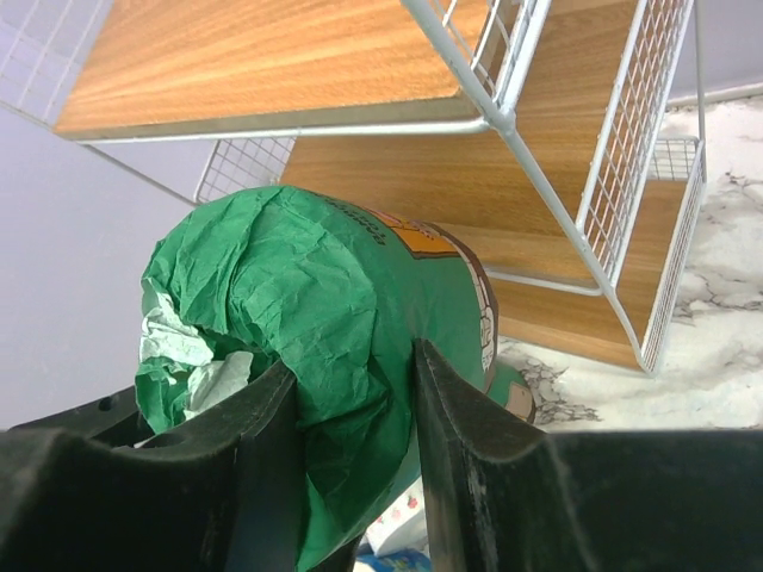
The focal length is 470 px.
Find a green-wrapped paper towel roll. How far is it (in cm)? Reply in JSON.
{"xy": [311, 280], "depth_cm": 12.2}
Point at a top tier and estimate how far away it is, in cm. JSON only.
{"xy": [175, 66], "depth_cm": 21.2}
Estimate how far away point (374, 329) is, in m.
0.119
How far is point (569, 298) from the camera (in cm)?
48.0
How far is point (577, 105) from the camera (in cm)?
27.1
